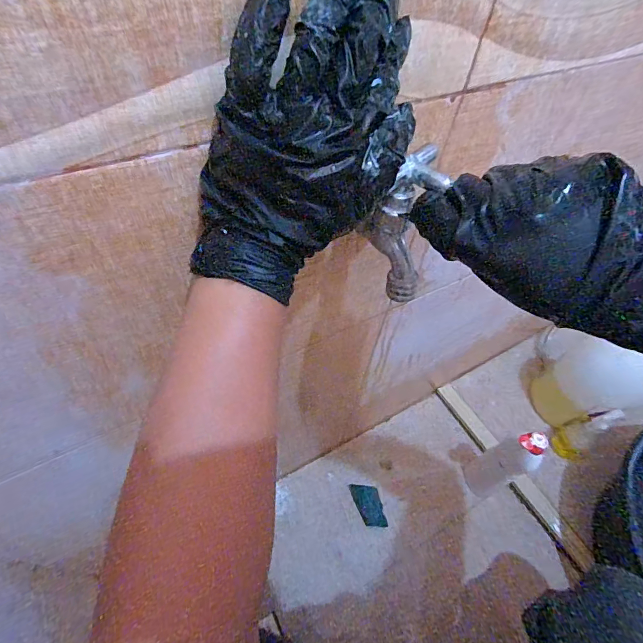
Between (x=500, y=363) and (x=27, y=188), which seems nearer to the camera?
(x=27, y=188)

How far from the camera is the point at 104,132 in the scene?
0.581 feet

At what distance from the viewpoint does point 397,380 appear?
702 mm

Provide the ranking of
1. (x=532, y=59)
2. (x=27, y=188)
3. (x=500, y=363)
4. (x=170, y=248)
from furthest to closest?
(x=500, y=363) → (x=532, y=59) → (x=170, y=248) → (x=27, y=188)

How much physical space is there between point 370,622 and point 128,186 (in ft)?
2.436

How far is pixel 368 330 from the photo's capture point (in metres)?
0.477

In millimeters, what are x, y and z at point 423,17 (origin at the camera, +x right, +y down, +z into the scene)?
(57, -170, 215)

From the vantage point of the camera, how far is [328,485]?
2.522ft

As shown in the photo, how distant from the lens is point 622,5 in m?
0.285

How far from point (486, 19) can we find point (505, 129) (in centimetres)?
10.7

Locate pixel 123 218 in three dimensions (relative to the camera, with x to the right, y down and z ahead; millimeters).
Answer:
(-110, -57, 214)

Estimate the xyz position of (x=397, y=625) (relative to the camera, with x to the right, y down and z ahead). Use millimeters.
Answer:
(126, 507, 641)

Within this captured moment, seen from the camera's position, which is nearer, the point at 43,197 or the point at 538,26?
the point at 43,197

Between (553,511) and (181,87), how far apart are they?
91.6 centimetres

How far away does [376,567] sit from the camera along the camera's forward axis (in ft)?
2.270

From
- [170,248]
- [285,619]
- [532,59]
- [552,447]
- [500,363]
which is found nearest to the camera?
[170,248]

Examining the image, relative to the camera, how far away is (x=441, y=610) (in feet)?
2.167

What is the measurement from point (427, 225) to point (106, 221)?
179 millimetres

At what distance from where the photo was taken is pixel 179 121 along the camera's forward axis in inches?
7.53

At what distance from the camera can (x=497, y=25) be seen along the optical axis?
244mm

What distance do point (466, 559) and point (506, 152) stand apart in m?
0.701

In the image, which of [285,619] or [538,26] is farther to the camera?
[285,619]

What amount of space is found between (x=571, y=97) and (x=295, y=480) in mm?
719
